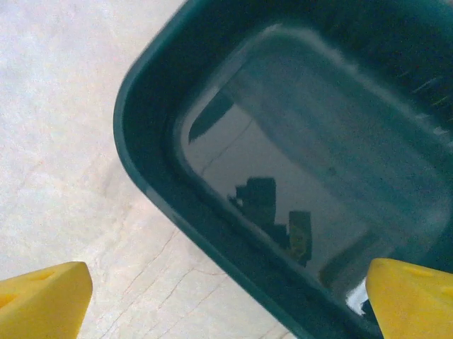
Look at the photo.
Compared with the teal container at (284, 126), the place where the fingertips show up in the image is lower.
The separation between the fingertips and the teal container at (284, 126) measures 13 cm.
